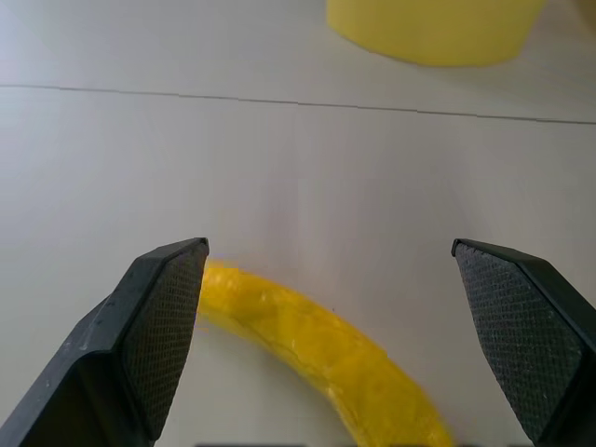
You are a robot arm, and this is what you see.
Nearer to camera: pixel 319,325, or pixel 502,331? pixel 502,331
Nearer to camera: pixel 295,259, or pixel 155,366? pixel 155,366
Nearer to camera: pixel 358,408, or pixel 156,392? pixel 156,392
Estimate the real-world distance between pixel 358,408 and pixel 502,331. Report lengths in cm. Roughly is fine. 6
